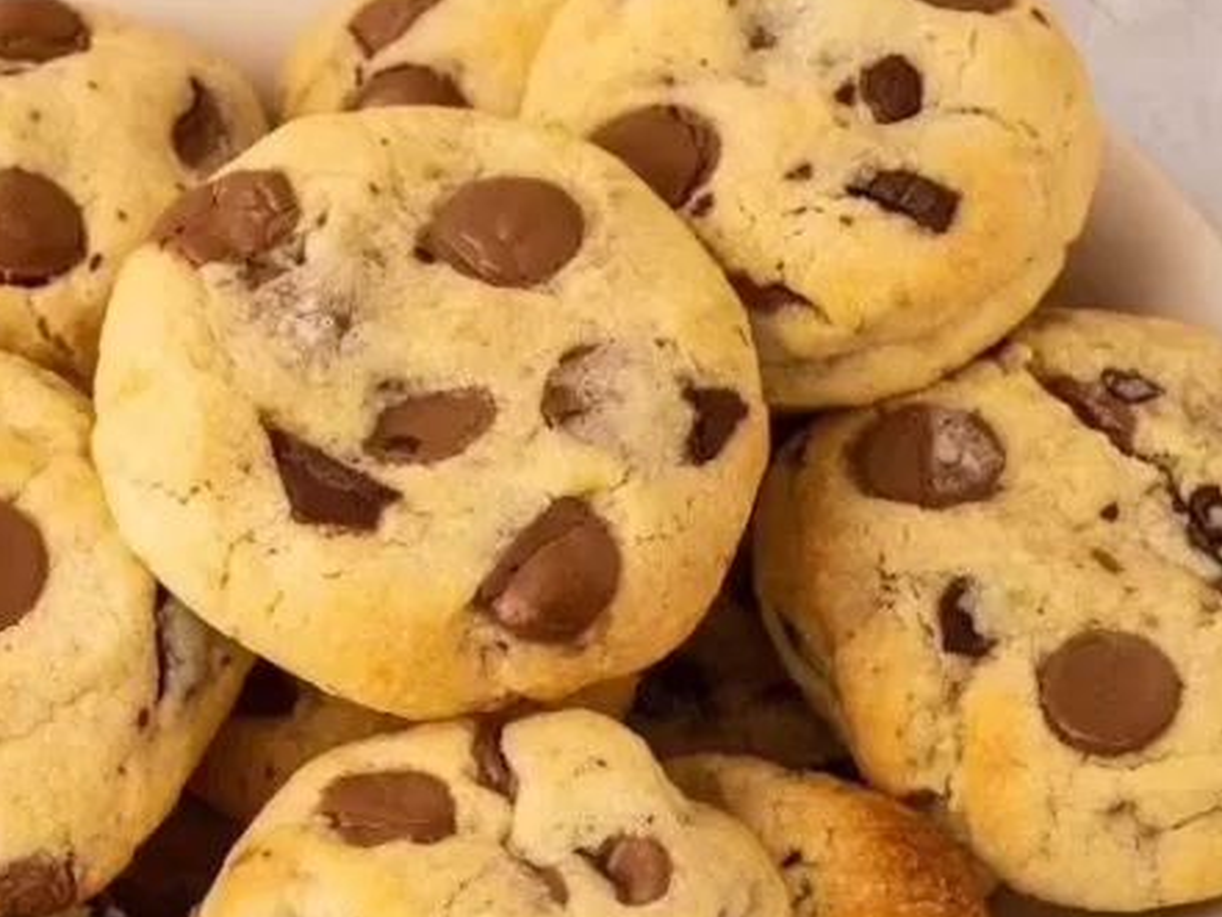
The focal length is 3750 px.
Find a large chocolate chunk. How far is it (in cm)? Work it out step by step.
Location: (505, 231)
Edges: (417, 245), (583, 223)
Apparent span = sqrt((583 - 417)^2 + (245 - 223)^2) = 167 px
Real span ≈ 1.6 cm
Depth = focal length * real span / apparent span = 3750 * 1.6 / 167 = 35.9 cm
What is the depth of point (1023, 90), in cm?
37.2
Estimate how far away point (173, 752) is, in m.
0.36
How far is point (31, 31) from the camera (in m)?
0.40
